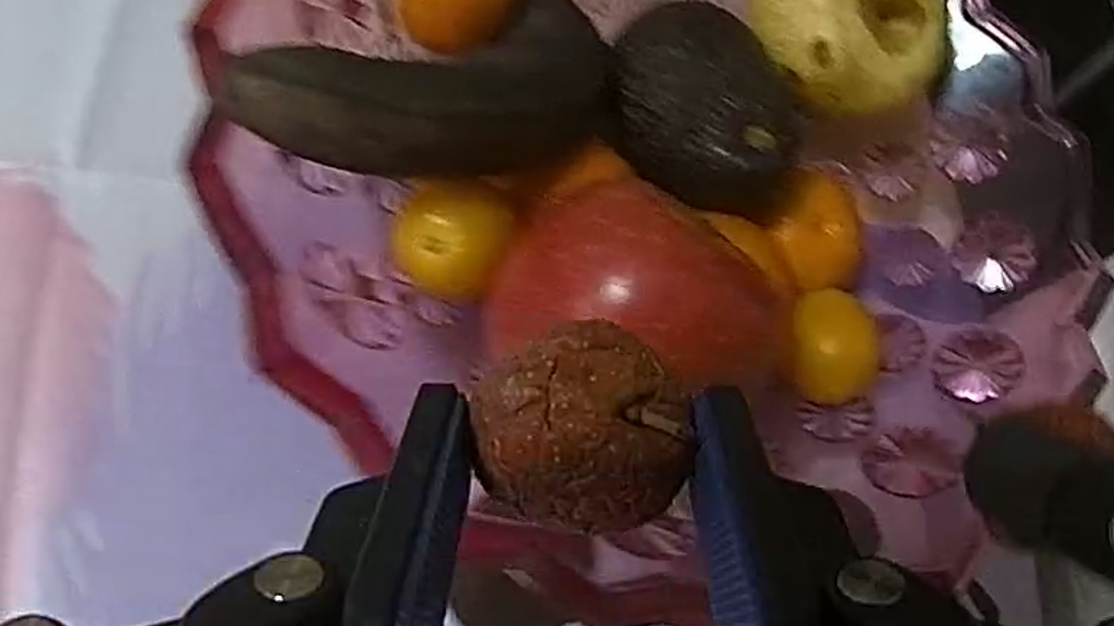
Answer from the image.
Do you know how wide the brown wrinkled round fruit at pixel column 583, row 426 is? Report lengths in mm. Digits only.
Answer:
27
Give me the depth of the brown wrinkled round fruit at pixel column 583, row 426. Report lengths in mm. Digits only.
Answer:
107
